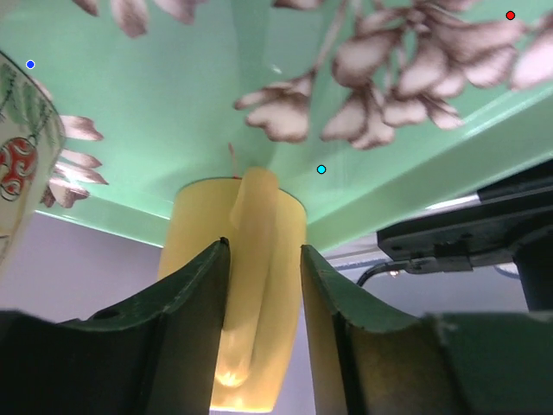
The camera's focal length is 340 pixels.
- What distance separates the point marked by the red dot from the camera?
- 3.5 inches.
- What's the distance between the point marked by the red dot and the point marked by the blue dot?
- 6.0 inches.
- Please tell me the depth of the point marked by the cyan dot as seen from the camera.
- 6.2 inches.
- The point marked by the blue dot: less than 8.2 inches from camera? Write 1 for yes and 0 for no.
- 1
